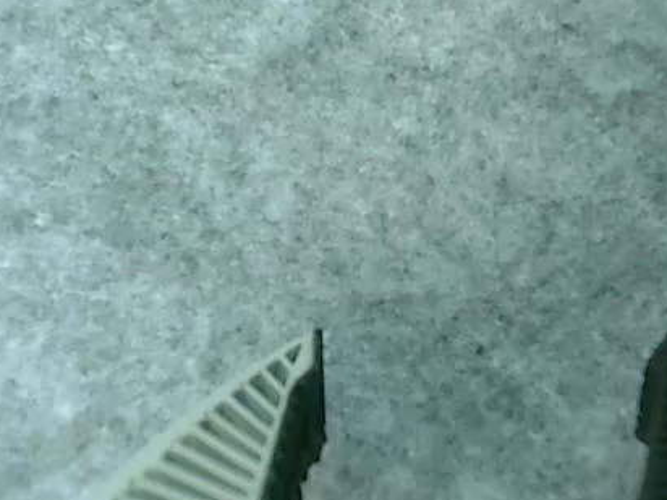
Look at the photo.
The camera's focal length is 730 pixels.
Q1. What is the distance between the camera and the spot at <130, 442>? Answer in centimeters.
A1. I'd estimate 13.6 centimeters.

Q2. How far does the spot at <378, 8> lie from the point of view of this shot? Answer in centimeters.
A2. The camera is 13.1 centimeters from the spot at <378, 8>.

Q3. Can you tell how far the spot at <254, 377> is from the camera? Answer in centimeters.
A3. The camera is 11.1 centimeters from the spot at <254, 377>.

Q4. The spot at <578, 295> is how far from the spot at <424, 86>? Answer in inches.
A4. ~1.9 inches

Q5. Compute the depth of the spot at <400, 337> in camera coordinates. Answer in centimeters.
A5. The camera is 13.4 centimeters from the spot at <400, 337>.

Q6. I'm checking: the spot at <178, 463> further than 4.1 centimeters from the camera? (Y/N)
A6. Y

